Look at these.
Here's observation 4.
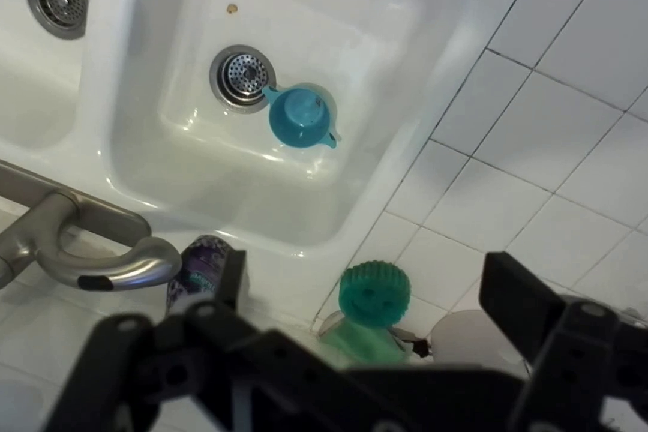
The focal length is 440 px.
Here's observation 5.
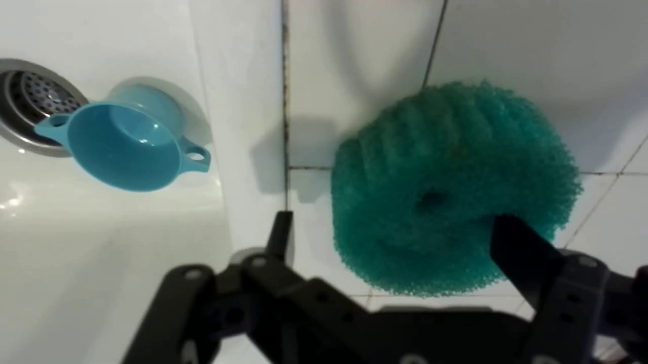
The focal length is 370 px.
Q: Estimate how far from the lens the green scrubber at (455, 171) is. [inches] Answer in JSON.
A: {"value_in": 5.0}
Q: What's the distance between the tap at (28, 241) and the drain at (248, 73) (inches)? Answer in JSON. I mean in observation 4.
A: {"value_in": 15.9}
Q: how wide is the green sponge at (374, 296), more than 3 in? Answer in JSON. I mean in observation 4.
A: {"value": true}
